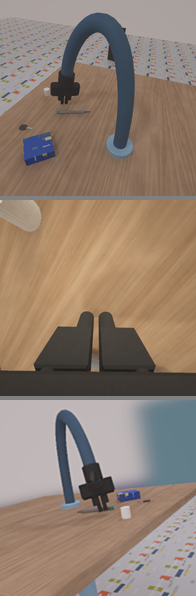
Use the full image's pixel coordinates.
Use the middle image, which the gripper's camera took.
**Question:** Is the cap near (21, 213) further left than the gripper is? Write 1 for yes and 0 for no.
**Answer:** 1

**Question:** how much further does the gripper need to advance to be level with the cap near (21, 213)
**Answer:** 0.4in

